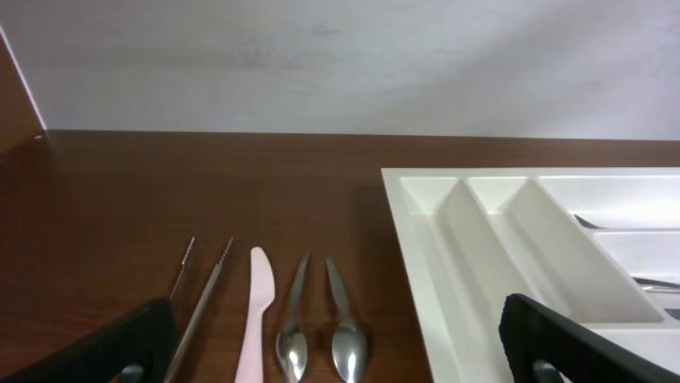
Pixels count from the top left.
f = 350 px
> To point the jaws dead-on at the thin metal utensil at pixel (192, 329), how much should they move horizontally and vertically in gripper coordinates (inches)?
left: 4.7 inches, then down: 5.9 inches
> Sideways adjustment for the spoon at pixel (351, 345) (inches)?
right: 0.3 inches
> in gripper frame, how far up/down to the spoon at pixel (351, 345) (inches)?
down: 5.6 inches
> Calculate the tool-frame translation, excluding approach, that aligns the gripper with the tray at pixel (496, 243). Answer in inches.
right: 5.6 inches, then down: 4.2 inches
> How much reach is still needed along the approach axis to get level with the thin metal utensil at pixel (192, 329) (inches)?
approximately 5.2 inches
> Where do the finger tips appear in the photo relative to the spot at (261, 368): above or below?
above
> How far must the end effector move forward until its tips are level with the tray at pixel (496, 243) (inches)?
approximately 7.5 inches
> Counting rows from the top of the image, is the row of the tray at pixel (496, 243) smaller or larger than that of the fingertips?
smaller
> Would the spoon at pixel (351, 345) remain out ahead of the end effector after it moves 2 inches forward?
yes
